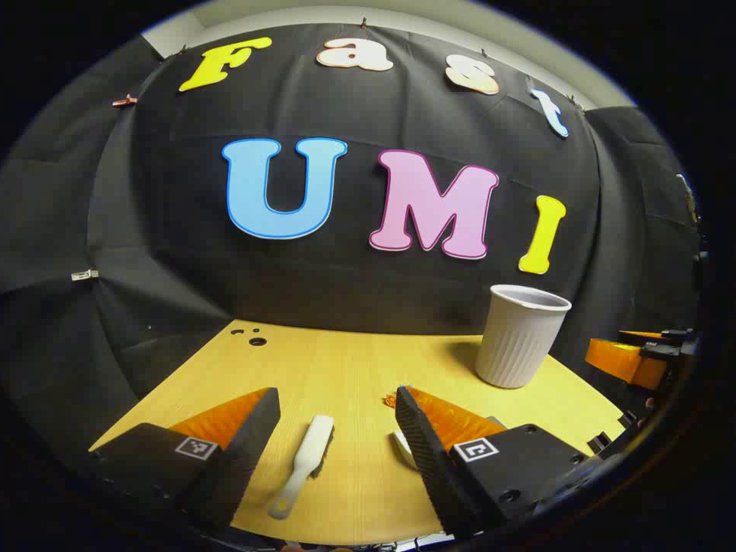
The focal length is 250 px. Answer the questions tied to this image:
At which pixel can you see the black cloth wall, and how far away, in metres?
(335, 291), 0.712 metres

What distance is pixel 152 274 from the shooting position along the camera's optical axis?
0.542 m

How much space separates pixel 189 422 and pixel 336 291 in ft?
2.089

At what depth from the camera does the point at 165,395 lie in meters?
0.310

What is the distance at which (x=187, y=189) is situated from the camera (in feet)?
1.756

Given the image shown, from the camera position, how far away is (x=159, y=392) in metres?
0.310

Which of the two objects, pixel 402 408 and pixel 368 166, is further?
pixel 368 166

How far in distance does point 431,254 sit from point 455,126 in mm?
469

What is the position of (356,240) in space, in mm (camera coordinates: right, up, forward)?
(-31, 111, 668)

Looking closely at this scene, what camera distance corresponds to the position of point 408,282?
2.387ft

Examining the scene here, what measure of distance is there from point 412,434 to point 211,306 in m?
0.779

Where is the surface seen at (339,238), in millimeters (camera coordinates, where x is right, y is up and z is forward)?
(-77, 116, 661)

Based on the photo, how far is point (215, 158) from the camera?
52.1 cm

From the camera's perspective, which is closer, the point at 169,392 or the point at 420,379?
the point at 169,392

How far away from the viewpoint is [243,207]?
583 mm

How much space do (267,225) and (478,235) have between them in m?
0.614

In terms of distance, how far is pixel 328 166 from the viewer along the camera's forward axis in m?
0.585

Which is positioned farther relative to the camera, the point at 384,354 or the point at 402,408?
the point at 384,354
